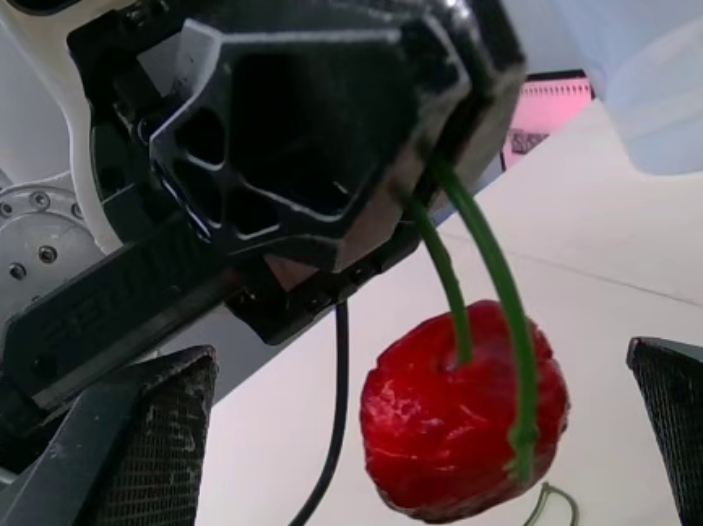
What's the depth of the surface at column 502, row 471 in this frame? 7.8 centimetres
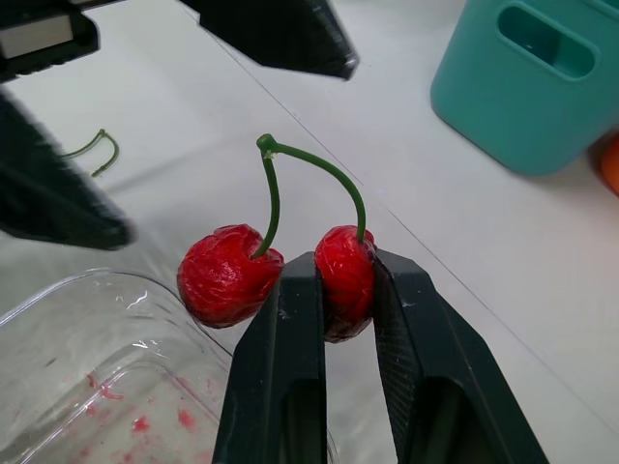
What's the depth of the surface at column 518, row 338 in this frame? 25.7 centimetres
